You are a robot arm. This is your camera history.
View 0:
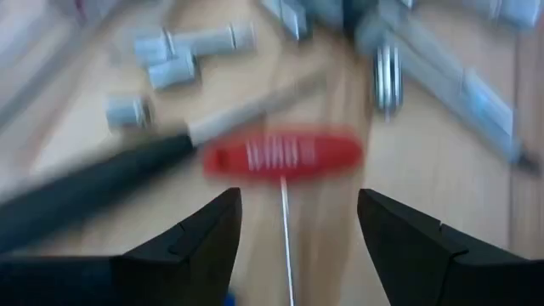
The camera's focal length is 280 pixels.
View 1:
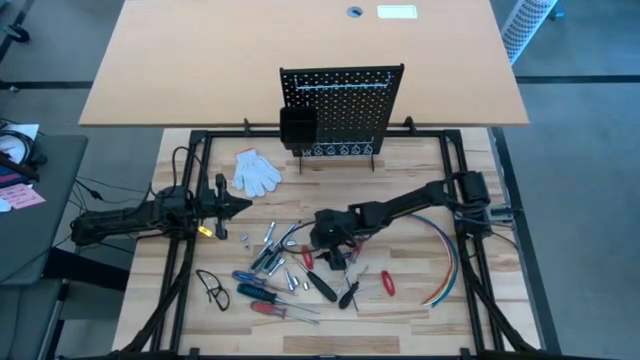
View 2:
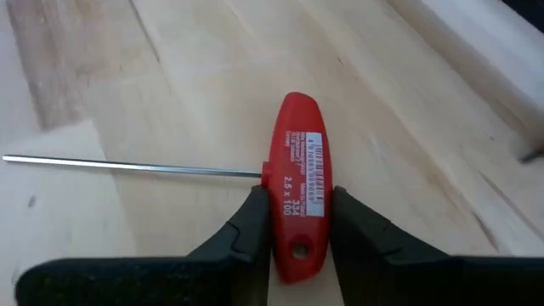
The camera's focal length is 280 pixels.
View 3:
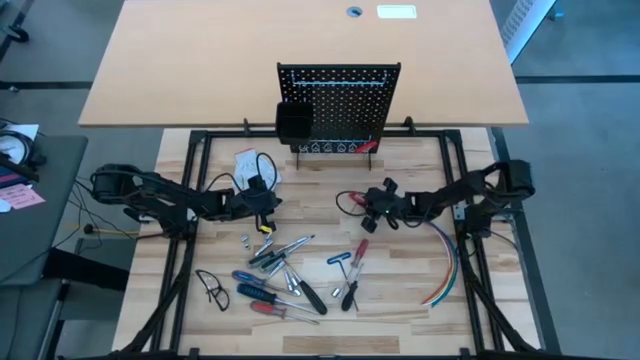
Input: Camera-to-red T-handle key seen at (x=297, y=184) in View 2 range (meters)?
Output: approximately 0.089 m
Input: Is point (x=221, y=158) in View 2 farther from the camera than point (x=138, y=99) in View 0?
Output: no
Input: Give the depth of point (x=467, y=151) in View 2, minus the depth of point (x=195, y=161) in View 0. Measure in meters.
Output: -0.023 m
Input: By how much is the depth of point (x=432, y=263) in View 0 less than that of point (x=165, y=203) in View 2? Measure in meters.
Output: 0.029 m
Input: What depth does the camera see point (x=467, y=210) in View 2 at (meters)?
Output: approximately 0.111 m
